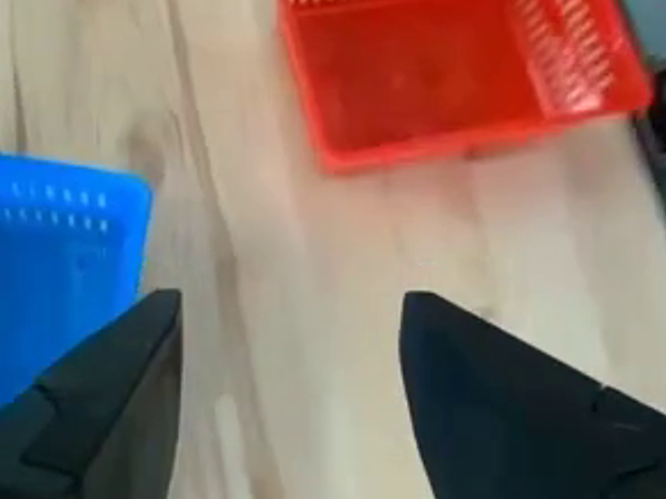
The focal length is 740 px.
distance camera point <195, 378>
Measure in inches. Approximately 12.7 in.
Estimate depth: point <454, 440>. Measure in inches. It's roughly 3.6 in from the lens.
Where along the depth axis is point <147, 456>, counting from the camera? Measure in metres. The depth is 0.079 m.
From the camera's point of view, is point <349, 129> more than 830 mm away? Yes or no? no
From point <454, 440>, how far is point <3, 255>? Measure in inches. Just about 10.8 in.
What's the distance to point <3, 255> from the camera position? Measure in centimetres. 31.3 cm.
